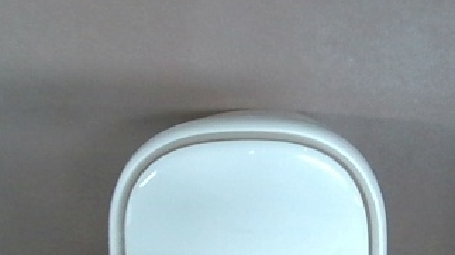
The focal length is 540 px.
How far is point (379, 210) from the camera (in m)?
0.256
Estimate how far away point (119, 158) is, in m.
0.382
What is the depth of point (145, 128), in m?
0.378
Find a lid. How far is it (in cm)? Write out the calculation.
Pixel: (248, 230)
Opposite edges: (110, 247), (385, 247)
Size in pixels = 385 − 110 = 275 px
True size ≈ 13.0 cm
Distance = focal length × true size / size in pixels = 540 × 13.0 / 275 = 25.5 cm
